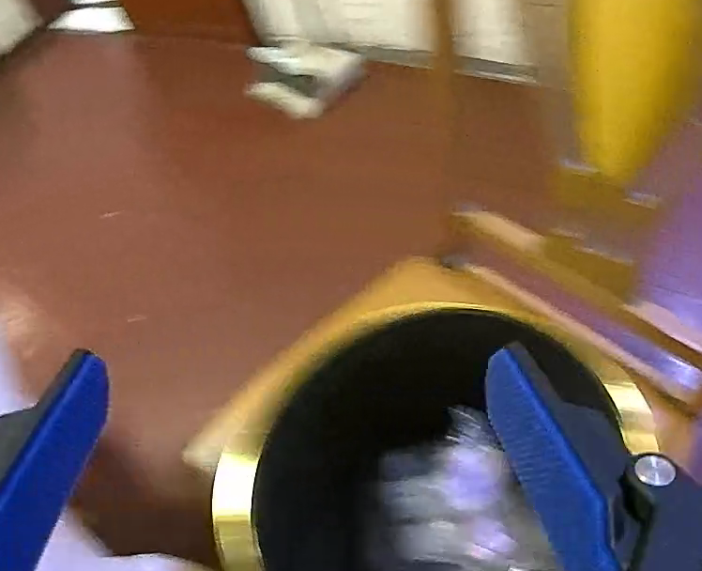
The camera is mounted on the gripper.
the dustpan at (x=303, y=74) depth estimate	1.51 m
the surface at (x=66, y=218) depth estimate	1.53 m
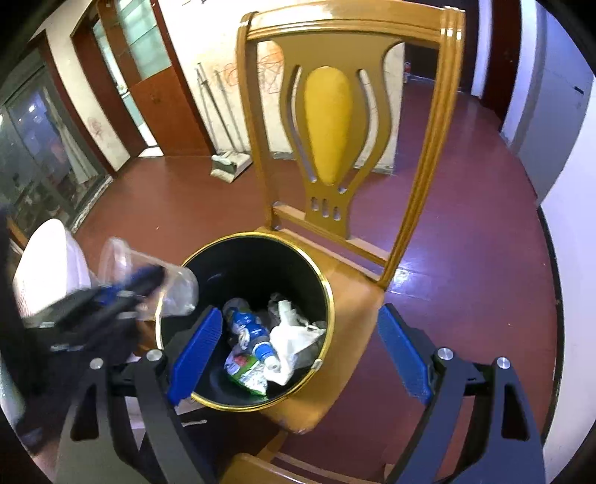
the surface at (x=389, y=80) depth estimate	0.84 m
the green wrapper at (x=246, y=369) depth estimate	0.32 m
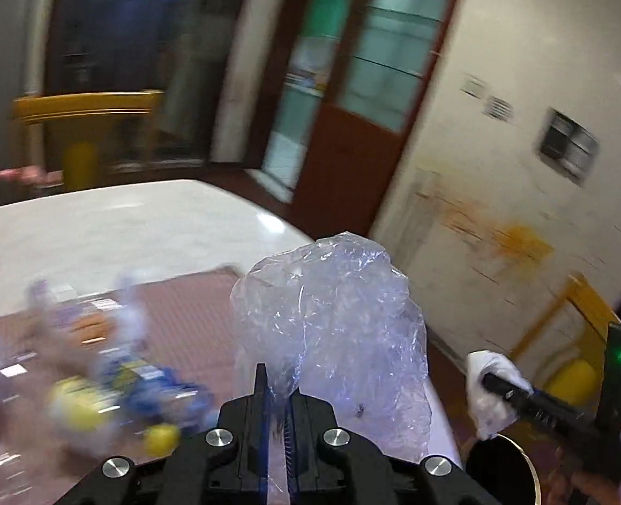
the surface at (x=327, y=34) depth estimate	2.34 m
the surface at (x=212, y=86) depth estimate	2.43 m
